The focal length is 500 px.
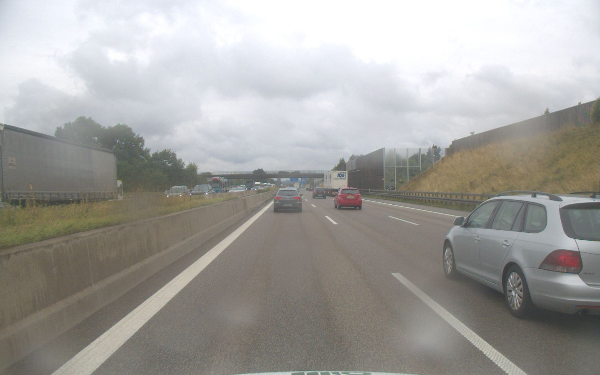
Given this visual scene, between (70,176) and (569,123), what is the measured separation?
41.3 m

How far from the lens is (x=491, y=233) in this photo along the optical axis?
7070mm

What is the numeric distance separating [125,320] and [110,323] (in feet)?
0.71

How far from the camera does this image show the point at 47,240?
220 inches

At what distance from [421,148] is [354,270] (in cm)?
7159

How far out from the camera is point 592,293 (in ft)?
15.3

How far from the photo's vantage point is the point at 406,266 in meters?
9.89

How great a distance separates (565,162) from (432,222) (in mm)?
20513

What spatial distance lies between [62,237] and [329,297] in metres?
3.54

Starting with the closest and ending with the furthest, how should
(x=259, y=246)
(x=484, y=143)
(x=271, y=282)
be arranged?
(x=271, y=282)
(x=259, y=246)
(x=484, y=143)

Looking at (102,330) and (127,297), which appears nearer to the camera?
(102,330)

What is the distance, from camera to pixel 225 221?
1841cm

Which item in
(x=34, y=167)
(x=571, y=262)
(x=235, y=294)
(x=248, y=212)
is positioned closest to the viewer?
(x=571, y=262)

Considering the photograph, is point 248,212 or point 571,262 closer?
point 571,262

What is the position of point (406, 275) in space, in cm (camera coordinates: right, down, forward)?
(179, 153, 889)

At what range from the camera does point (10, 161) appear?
20874 millimetres

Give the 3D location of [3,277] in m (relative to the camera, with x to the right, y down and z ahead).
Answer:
(-2.58, 0.76, 4.32)

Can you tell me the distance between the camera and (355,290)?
7.52 meters

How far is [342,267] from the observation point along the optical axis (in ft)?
32.3

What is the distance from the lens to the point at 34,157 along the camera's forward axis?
22.6m

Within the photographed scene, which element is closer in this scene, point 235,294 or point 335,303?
point 335,303

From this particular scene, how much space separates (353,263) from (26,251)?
6704 mm

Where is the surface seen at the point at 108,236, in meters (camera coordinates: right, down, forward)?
(-2.68, 0.67, 6.87)
